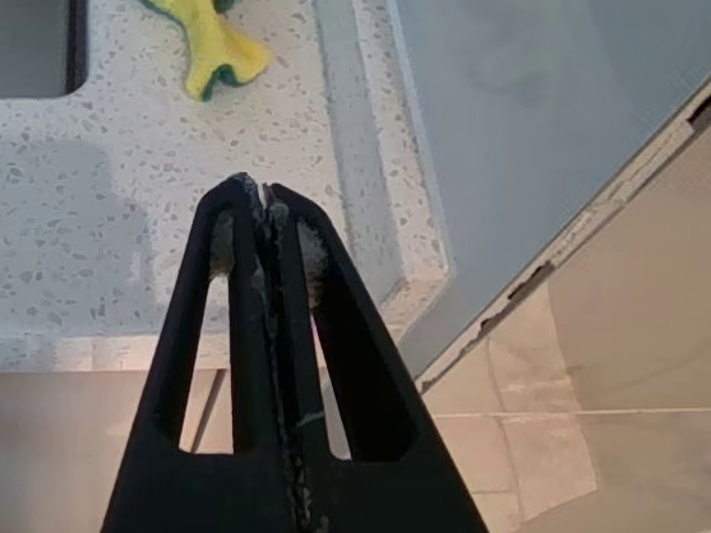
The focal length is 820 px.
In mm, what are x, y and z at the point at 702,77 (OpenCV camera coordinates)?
(68, -38, 179)

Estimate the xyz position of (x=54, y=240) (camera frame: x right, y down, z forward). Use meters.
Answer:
(-0.110, -0.009, 0.286)

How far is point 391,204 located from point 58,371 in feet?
0.44

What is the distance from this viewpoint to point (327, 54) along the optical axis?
35.2 centimetres

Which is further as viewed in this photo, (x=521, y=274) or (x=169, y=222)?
(x=169, y=222)

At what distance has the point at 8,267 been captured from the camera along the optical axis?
10.89 inches

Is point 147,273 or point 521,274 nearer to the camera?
point 521,274

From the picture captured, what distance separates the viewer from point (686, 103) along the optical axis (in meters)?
0.19

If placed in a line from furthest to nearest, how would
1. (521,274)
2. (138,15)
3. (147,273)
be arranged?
1. (138,15)
2. (147,273)
3. (521,274)

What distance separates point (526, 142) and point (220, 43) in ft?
0.44

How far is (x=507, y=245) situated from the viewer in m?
0.25

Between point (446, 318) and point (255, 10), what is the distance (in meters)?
0.17

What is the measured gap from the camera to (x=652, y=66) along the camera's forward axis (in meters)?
0.19

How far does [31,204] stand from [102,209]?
0.03m

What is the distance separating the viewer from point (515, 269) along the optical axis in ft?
0.82

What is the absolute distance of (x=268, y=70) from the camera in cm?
34.7

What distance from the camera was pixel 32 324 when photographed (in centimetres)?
27.1

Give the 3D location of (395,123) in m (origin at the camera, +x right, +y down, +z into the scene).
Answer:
(0.013, -0.051, 0.303)

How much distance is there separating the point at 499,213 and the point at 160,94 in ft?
0.49

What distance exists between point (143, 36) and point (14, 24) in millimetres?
296

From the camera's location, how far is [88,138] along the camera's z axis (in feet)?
1.01

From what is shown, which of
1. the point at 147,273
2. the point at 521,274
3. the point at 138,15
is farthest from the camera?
the point at 138,15
